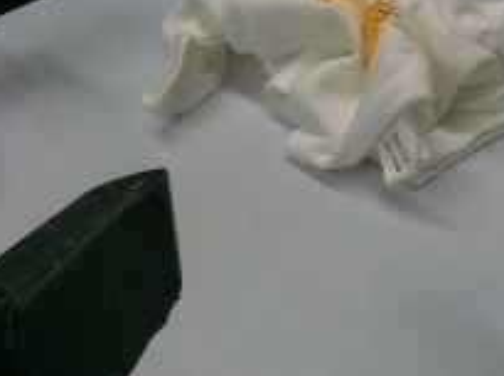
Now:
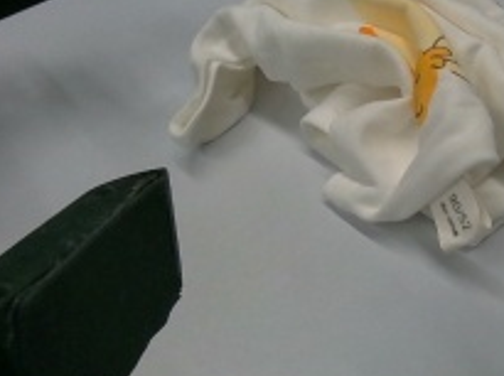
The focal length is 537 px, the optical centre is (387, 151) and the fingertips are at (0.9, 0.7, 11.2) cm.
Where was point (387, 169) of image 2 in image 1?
[339, 120]
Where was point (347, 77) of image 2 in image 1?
[308, 44]
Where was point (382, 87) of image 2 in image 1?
[339, 52]
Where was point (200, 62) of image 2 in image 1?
[171, 38]
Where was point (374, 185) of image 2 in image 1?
[328, 135]
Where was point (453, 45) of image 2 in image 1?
[396, 2]
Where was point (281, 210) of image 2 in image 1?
[245, 166]
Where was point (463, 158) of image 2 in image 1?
[401, 97]
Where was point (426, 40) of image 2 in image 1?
out of view
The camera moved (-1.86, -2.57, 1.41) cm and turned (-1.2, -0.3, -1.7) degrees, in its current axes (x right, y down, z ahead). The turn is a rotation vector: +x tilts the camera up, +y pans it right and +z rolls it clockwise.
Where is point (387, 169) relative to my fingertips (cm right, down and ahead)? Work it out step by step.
Match in image 1: (339, 120)
Lens distortion: small
Corrected for the turn = (339, 120) rotated by (1.2, 0.3, 1.7) degrees = (343, 107)
Disparity in y = 107 − 169 = -62 px
Pixels from centre = 107 − 151 = -44 px
Depth = (focal length × move down − pixels from centre × move ahead) ÷ disparity = (537 × (-2.57) − (-44) × 1.41) ÷ (-62) = (-1380.09 − (-62.04)) ÷ (-62) = -1318.05 ÷ (-62) = 21.3 cm
Right of the camera = (x − centre x) × depth ÷ focal length = (387 − 387) × 21.3 ÷ 537 = 0.0 cm
Down from the camera = (y − centre y) × depth ÷ focal length = (169 − 151) × 21.3 ÷ 537 = 0.7 cm
Offset = (right, down, depth) − fingertips = (0.0, 0.7, 21.3) − (0.9, 0.7, 11.2) = (-0.9, 0.0, 10.1) cm
Between the fingers? no
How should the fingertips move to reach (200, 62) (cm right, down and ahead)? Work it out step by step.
Match in image 1: (171, 38)
Lens distortion: small
Corrected for the turn = (171, 38) rotated by (1.2, 0.3, 1.7) degrees = (177, 20)
Disparity in y = 20 − 62 = -42 px
Pixels from centre = 20 − 151 = -131 px
Depth = (focal length × move down − pixels from centre × move ahead) ÷ disparity = (537 × (-2.57) − (-131) × 1.41) ÷ (-42) = (-1380.09 − (-184.71)) ÷ (-42) = -1195.38 ÷ (-42) = 28.5 cm
Right of the camera = (x − centre x) × depth ÷ focal length = (200 − 387) × 28.5 ÷ 537 = -9.9 cm
Down from the camera = (y − centre y) × depth ÷ focal length = (62 − 151) × 28.5 ÷ 537 = -4.7 cm
Offset = (right, down, depth) − fingertips = (-9.9, -4.7, 28.5) − (0.9, 0.7, 11.2) = (-10.8, -5.4, 17.3) cm
Between the fingers? no
